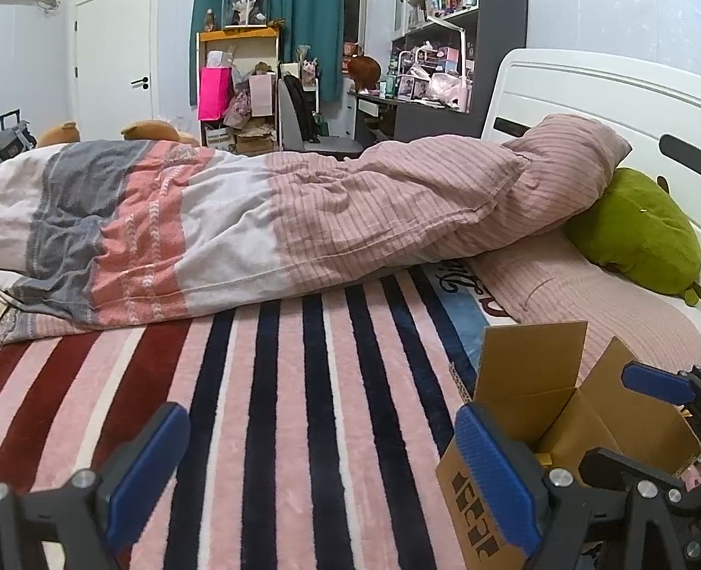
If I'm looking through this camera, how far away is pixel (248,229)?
about 51.0 cm
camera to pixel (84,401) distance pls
about 32.0 cm
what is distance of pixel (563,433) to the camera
about 29.5 cm
